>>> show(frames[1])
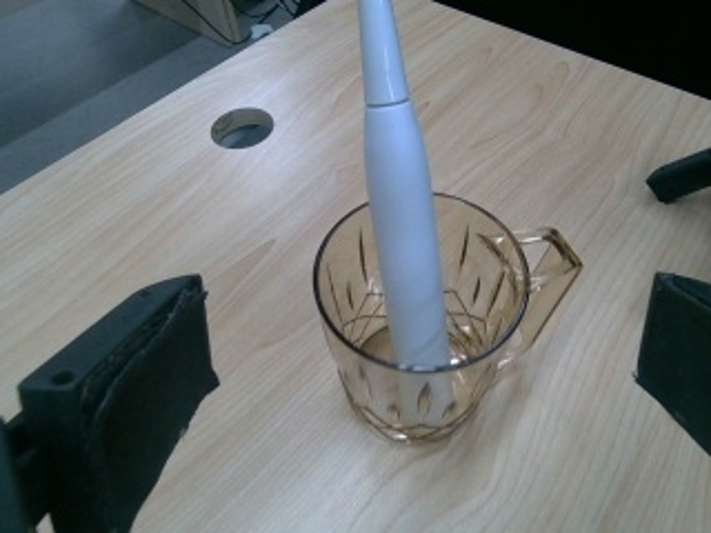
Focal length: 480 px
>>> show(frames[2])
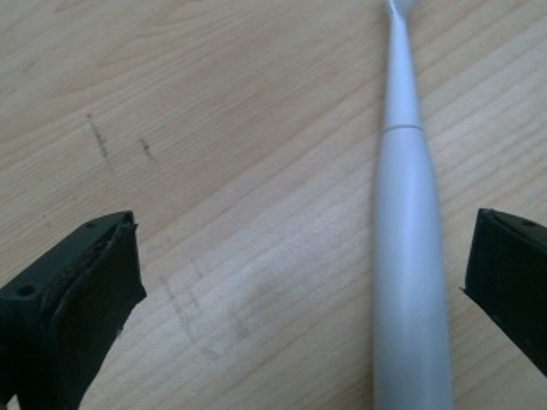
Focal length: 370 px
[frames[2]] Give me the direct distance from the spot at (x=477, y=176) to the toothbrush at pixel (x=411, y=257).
2.1 inches
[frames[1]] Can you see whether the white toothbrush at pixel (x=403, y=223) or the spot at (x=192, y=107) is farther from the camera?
the spot at (x=192, y=107)
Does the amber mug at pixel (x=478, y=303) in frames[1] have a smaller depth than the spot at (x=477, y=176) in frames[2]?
nope
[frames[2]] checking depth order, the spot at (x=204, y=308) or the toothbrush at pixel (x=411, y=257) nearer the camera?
the toothbrush at pixel (x=411, y=257)
